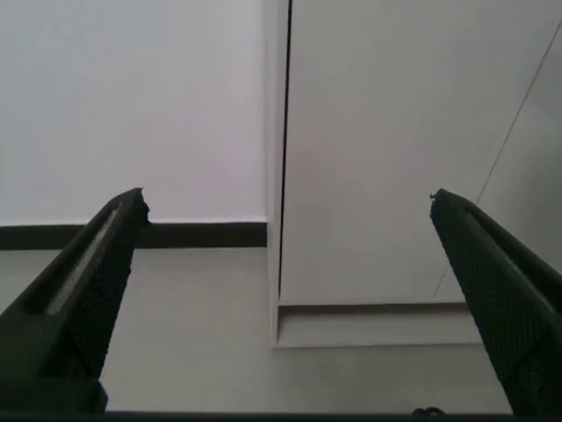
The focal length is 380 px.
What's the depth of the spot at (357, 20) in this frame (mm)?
Approx. 300 mm.

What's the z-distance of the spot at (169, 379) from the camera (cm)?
Approx. 55.6 cm.

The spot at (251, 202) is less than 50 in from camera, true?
Yes.

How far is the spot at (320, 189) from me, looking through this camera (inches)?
Approx. 15.6 in.

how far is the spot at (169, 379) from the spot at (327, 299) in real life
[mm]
Approx. 265 mm.

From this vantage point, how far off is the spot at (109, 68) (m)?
Approx. 0.537 m.

